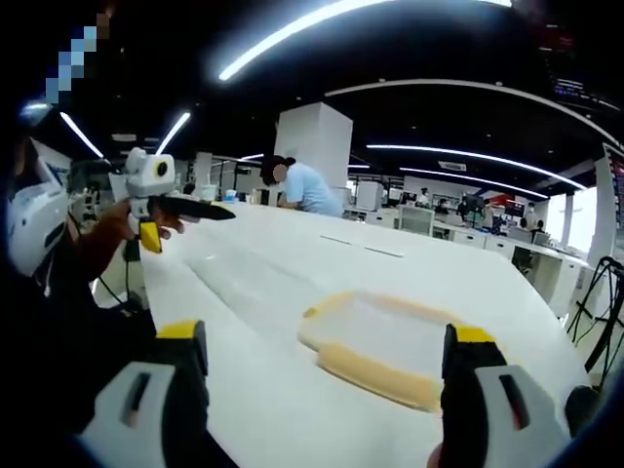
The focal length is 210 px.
> Which one is closer up, the point at (292, 325) or the point at (147, 266)? Return JSON.
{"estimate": "point at (292, 325)"}
> Which one is closer up, the point at (295, 128) or the point at (256, 278)? Return JSON.
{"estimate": "point at (256, 278)"}
> Which one is closer up, the point at (391, 390) or the point at (409, 250)? Return JSON.
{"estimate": "point at (391, 390)"}
> How far away does the point at (424, 314) sit from the point where this was shot? I need it in cm. Return JSON.
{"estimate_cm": 24.3}
> Compute the norm of the vector from the point at (424, 314) to the point at (292, 325). I need it in cm. Return JSON.
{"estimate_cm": 17.6}
> distance from the point at (409, 250) to the point at (295, 128)? I need it in cm. Return JSON.
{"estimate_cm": 347.8}
> From the point at (147, 266), how far is the point at (391, 390)? I need it in cm. Return JSON.
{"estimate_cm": 42.5}
